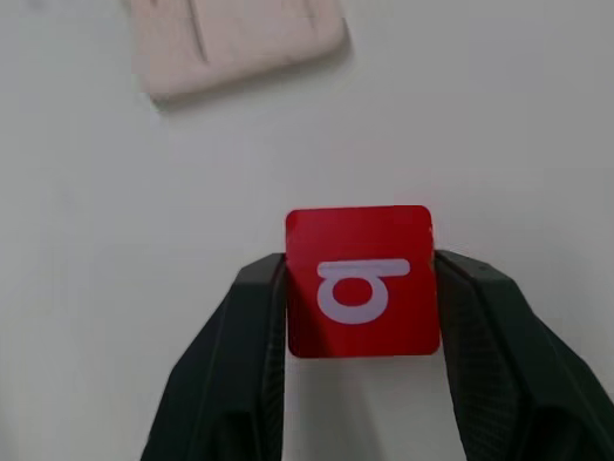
Distance of the surface at (7, 379) from camera < 6.5 cm? -> No
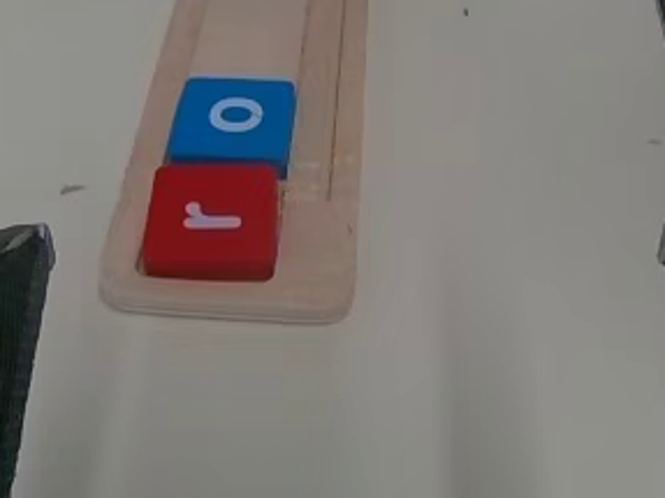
Distance of the surface at (223, 297) from camera < 33 cm? -> Yes
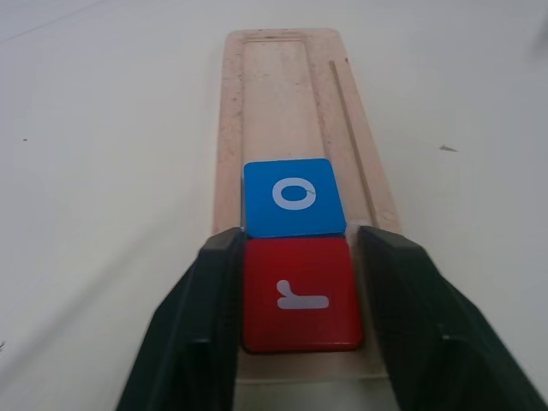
Distance of the surface at (81, 282) from camera < 30 cm? -> Yes
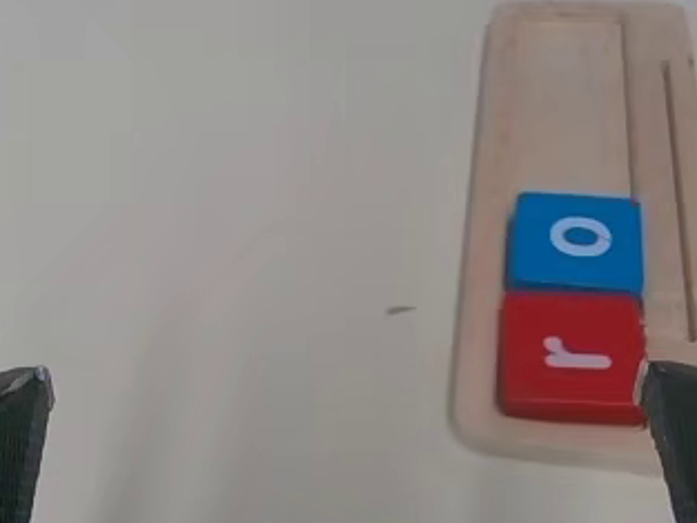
Distance of the surface at (642, 152) from camera < 15 cm? -> No
